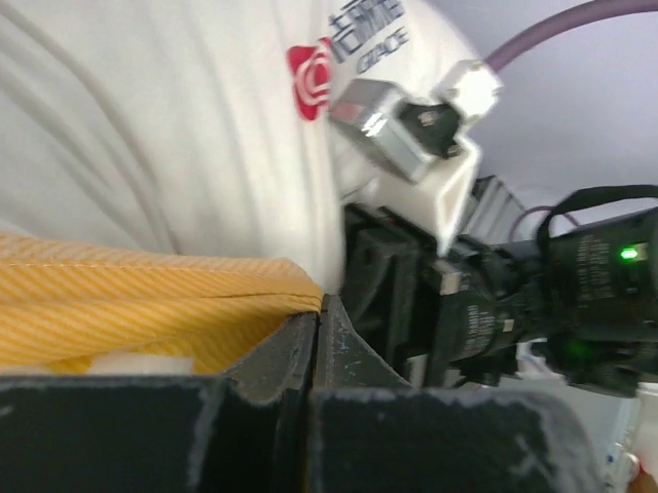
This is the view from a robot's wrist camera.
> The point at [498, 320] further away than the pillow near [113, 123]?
yes
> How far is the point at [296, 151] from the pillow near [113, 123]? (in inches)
2.5 inches
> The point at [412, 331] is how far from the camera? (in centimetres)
18.9 centimetres
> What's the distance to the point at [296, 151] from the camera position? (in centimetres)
17.0 centimetres
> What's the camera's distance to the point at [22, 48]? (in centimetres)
12.9 centimetres
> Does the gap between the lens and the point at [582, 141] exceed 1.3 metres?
no
